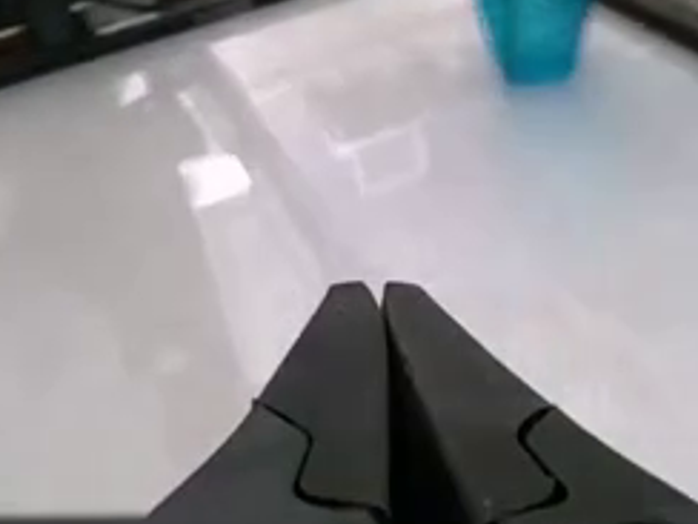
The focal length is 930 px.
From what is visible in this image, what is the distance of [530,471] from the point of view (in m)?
0.07

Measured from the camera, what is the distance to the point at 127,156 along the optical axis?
560mm

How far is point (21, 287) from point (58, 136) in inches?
6.59

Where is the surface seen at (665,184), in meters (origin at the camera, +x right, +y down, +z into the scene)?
(0.148, -0.037, 0.445)

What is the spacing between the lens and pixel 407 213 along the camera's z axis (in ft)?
1.52

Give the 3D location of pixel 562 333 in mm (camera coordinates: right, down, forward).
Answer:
(83, 27, 377)

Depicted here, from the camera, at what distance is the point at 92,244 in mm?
486

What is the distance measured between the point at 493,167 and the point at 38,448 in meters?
0.26

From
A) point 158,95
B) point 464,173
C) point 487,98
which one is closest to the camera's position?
point 464,173

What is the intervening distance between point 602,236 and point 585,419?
11.0 cm

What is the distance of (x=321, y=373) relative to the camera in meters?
0.08

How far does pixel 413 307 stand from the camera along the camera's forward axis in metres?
0.10

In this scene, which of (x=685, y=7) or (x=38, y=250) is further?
(x=685, y=7)

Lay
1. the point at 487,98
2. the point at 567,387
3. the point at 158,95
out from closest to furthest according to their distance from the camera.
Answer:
the point at 567,387 → the point at 487,98 → the point at 158,95

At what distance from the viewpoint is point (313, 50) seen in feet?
2.10

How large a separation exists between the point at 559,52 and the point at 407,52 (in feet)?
0.35

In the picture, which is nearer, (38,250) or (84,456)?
(84,456)

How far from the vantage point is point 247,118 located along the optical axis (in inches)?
22.52

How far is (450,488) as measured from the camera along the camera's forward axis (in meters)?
0.07

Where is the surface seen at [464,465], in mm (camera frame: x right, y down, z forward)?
(8, 14, 69)

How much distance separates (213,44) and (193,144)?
0.15 m

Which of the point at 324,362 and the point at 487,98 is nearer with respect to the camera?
the point at 324,362

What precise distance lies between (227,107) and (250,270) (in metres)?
0.18
